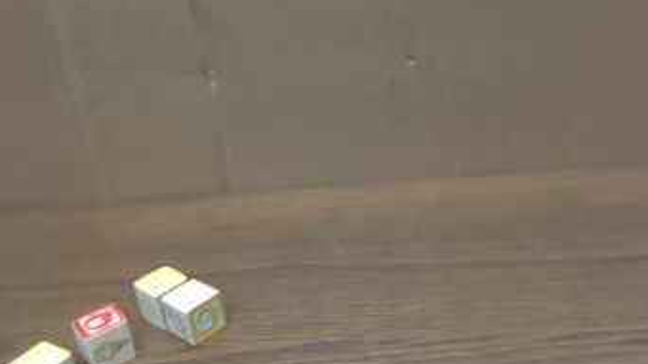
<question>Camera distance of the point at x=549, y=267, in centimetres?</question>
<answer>45.2 centimetres</answer>
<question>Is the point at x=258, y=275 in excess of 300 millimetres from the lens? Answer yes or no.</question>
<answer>yes</answer>
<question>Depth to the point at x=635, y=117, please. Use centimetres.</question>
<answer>58.5 centimetres</answer>
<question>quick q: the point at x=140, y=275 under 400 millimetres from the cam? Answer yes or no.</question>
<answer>no</answer>
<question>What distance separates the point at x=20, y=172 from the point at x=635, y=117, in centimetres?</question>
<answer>63.2 centimetres</answer>
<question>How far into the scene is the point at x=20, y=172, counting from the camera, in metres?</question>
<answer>0.670 metres</answer>
